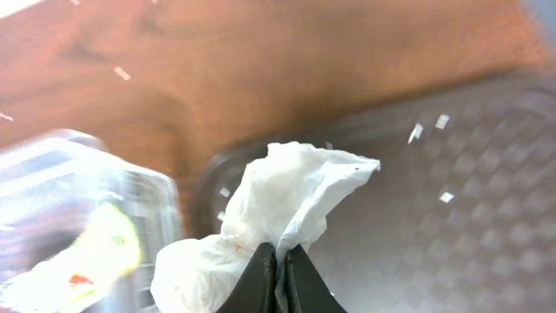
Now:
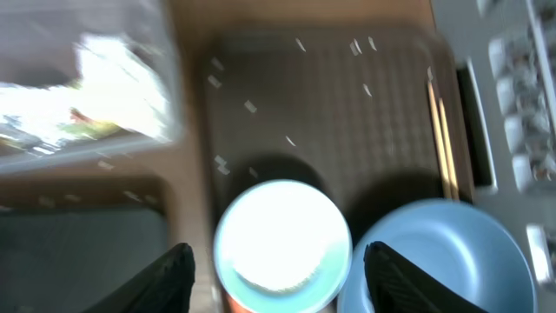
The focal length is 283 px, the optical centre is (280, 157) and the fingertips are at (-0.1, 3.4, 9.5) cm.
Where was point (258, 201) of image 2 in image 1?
out of view
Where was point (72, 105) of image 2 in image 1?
[74, 272]
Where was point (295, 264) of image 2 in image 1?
out of view
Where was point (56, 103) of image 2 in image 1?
[58, 274]
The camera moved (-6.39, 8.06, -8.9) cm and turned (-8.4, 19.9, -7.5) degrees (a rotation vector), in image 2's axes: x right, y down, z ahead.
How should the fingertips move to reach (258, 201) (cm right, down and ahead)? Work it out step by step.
Match in image 1: out of view, so can't triangulate
Depth ~ 25.3 cm
Right of the camera = (x - centre x) * depth / focal length = (258 - 280) * 25.3 / 283 = -2.0 cm
Down from the camera = (y - centre y) * depth / focal length = (201 - 157) * 25.3 / 283 = 3.9 cm
From the fingertips = (right, down, depth) - fingertips = (-2.0, 3.9, 25.3) - (-0.1, 3.4, 9.5) = (-1.9, 0.5, 15.8) cm
Between the fingers? no
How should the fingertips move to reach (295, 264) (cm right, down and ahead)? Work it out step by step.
Match in image 1: out of view, so can't triangulate
Depth ~ 27.9 cm
Right of the camera ~ 1.5 cm
Down from the camera ~ 10.7 cm
From the fingertips = (right, down, depth) - fingertips = (1.5, 10.7, 27.9) - (-0.1, 3.4, 9.5) = (1.6, 7.3, 18.4) cm
Between the fingers? no
